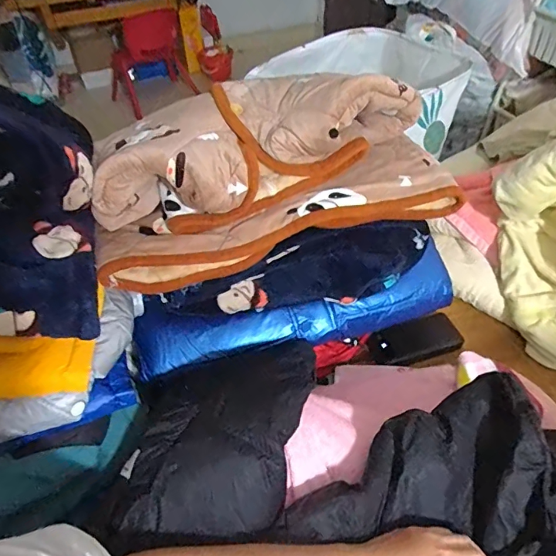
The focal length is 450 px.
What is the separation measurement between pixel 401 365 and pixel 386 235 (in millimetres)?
254

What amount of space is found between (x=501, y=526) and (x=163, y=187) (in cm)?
53.3

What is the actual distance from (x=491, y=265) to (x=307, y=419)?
1.813 feet

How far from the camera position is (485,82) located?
55.87 inches

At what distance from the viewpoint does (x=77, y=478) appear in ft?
1.709

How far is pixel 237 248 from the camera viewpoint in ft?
1.754

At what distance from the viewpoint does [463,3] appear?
4.759ft

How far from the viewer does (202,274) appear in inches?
21.30

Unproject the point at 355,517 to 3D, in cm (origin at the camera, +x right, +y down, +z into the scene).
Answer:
(7.7, 23.9, 44.6)

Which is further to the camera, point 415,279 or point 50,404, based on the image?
point 415,279

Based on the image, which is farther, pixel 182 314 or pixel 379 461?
pixel 182 314

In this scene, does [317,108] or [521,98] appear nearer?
[317,108]

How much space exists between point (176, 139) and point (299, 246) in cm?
20.4

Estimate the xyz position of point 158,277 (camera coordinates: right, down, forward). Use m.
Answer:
(-0.139, -0.001, 0.523)

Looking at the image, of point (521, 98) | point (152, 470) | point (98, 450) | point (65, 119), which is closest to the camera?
point (152, 470)

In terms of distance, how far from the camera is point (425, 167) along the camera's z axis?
612mm

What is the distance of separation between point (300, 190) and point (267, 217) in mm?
52

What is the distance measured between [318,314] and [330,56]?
956 mm

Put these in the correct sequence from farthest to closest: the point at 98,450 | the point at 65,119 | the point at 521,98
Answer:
the point at 521,98
the point at 65,119
the point at 98,450

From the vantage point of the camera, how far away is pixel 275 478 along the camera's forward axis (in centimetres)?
44.8

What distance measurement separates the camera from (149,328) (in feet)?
2.143

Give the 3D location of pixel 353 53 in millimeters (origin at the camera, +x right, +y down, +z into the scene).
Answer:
(218, -650, 1293)

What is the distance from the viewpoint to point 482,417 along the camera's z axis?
0.525m
